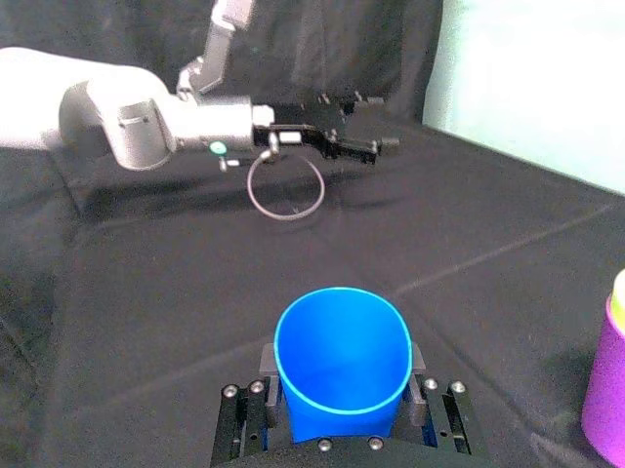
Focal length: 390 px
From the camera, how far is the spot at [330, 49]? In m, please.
0.794 m

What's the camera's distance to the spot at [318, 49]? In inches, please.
30.9 in

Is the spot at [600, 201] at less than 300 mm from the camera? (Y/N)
N

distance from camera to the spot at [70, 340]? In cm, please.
29.6 cm

